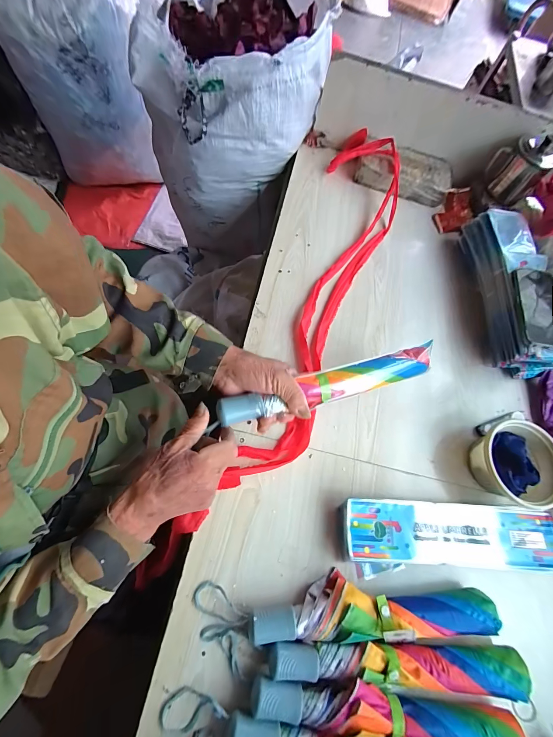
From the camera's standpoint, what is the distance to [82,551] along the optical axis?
0.294m

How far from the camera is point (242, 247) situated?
0.977 m

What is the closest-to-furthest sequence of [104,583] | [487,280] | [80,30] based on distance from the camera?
[104,583] < [487,280] < [80,30]

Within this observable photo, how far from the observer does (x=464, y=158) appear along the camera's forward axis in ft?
2.439

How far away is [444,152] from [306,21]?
1.349 feet

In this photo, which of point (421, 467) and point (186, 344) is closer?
point (186, 344)

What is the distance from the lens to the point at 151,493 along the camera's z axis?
0.316 m

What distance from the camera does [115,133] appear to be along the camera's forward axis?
51.92 inches

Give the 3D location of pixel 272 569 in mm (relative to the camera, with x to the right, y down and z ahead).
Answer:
(-7, 292, 413)

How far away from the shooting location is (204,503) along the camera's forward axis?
34.4cm

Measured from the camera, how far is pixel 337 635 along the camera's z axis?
1.170 feet

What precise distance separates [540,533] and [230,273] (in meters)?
0.891

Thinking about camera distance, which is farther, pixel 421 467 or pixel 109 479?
pixel 421 467

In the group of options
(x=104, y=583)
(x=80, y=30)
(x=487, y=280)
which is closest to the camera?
(x=104, y=583)

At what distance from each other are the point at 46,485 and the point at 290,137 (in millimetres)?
811

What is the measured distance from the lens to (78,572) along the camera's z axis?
0.940ft

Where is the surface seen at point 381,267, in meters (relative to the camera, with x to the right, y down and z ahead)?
(0.227, -0.215, 0.675)

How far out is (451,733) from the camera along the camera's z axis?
33.6 cm

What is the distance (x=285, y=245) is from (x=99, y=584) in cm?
63.2

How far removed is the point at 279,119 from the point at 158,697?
1007mm

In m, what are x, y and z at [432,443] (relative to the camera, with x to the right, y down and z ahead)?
(0.277, 0.138, 0.533)

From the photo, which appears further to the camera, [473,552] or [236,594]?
[473,552]

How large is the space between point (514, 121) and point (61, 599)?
3.613 feet
